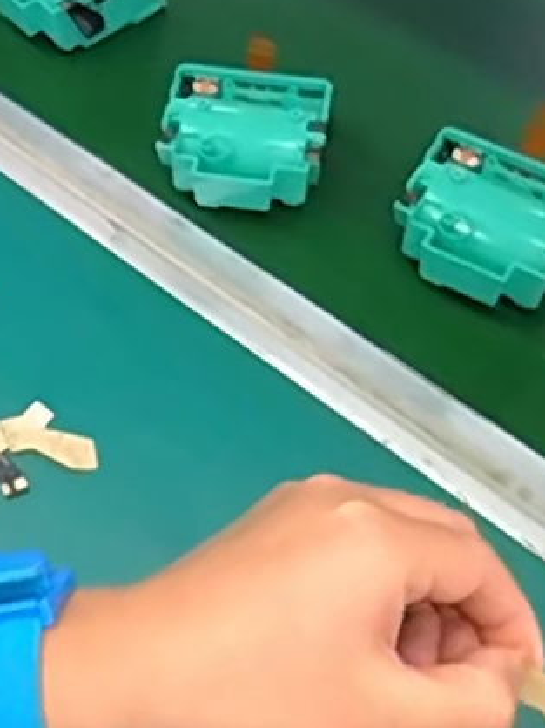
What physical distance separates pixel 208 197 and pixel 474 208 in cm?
11.8

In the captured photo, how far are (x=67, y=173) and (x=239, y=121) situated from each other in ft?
0.29

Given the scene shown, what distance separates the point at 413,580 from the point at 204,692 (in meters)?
0.06

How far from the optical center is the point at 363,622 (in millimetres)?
298

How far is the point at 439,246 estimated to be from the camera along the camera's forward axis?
0.46 meters

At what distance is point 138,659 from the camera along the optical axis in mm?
298

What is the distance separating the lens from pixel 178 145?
18.97 inches

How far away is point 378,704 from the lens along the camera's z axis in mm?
299

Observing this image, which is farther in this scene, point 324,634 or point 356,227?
point 356,227

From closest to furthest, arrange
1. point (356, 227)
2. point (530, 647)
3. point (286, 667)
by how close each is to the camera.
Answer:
1. point (286, 667)
2. point (530, 647)
3. point (356, 227)

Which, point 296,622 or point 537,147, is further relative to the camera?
point 537,147

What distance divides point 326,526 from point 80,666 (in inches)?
3.00

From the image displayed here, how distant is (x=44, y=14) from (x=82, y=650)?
0.35 metres

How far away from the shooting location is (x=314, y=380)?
18.35 inches

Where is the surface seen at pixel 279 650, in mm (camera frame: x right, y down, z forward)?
(1, 73, 293)

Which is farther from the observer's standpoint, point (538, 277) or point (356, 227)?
point (356, 227)

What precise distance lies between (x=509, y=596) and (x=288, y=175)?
0.22 meters

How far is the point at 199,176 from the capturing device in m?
0.49

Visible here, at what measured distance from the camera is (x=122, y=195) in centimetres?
50.2

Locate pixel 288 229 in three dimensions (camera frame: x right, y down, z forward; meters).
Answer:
(0.007, -0.063, 0.501)

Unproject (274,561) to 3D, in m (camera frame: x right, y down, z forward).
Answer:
(0.000, 0.053, 0.306)

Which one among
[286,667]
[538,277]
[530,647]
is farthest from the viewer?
[538,277]

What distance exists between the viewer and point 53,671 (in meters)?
0.30
